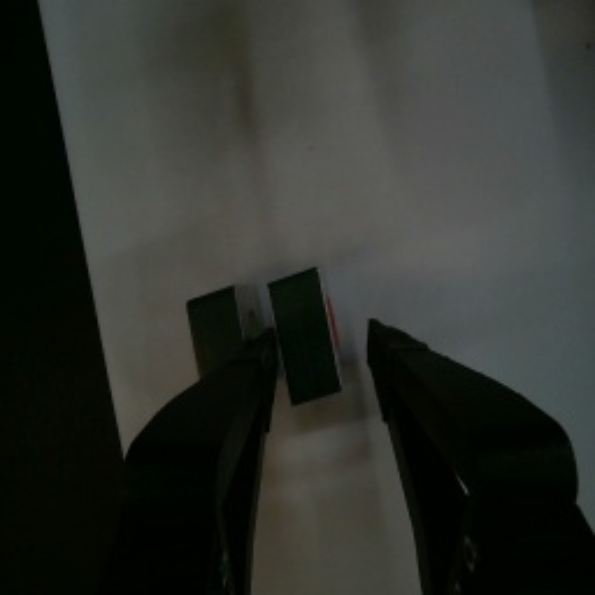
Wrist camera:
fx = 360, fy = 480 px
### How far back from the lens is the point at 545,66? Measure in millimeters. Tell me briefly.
166mm from the camera.

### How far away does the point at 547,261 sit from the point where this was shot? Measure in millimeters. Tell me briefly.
It's 168mm away.

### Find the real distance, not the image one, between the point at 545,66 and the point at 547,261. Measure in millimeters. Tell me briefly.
About 67mm.

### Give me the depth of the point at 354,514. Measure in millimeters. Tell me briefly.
Approximately 178mm.

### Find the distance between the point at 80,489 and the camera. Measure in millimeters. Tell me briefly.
It's about 190mm away.

